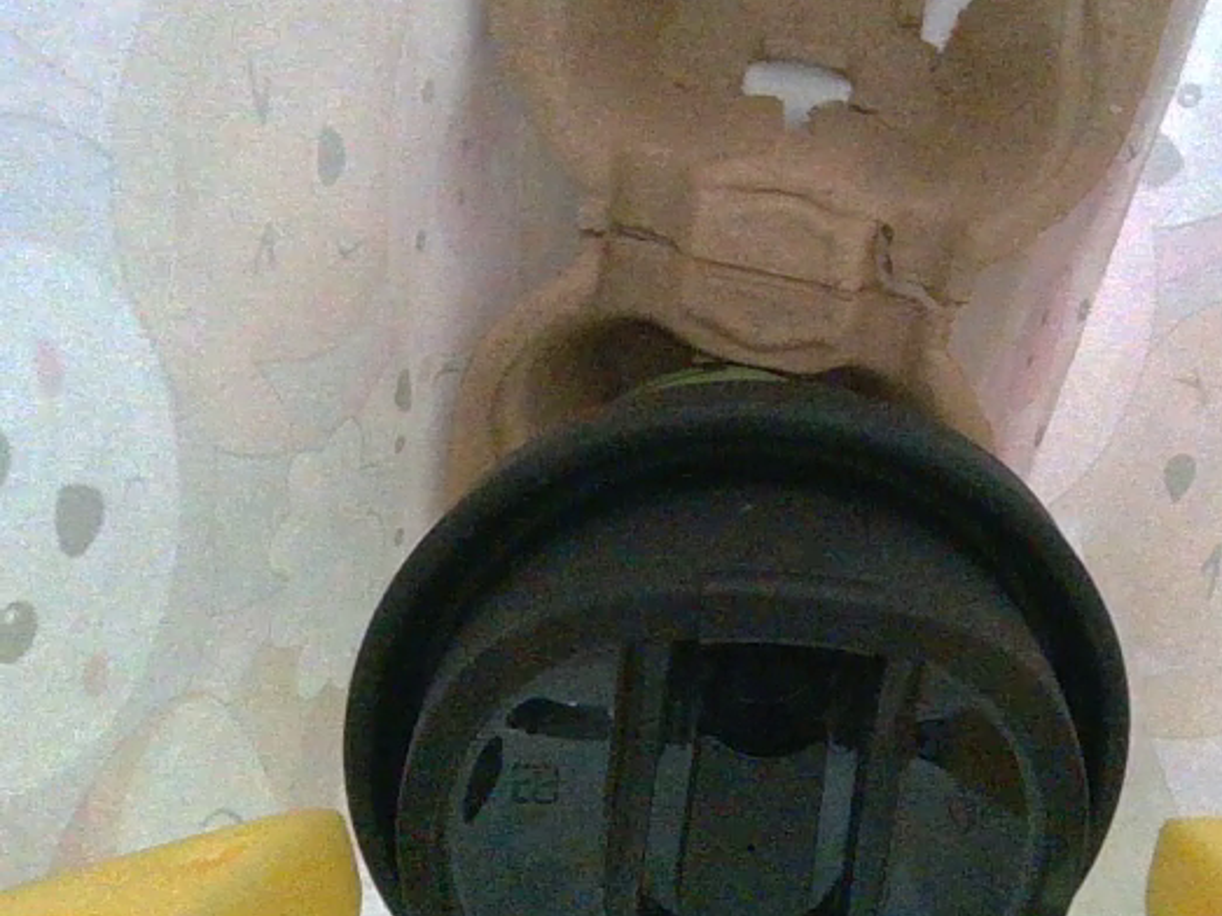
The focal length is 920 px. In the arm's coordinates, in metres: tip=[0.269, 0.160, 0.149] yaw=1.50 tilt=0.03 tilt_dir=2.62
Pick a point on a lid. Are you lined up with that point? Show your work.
Lid: at (468, 709)
Going straight down, the gripper lands at: (753, 860)
Offset right in the picture ≈ -0.025 m
Offset up in the picture ≈ 0.019 m
Picture right, in the arm's axes = (cos(yaw), sin(yaw)) = (cos(1.50), sin(1.50)) = (0.071, 0.997)
Picture up, in the arm's axes = (-sin(yaw), cos(yaw)) = (-0.997, 0.071)
Move = offset right · picture right + offset up · picture up = -0.025 · (0.071, 0.997) + 0.019 · (-0.997, 0.071) = (-0.021, -0.024) m
New position = tip + move = (0.269, 0.160) + (-0.021, -0.024) = (0.248, 0.136) m
Length of the move = √((-0.021)² + (-0.024)²) = 0.032 m
Lined up (within 0.02 m)? 0.032 ≥ 0.02, so no
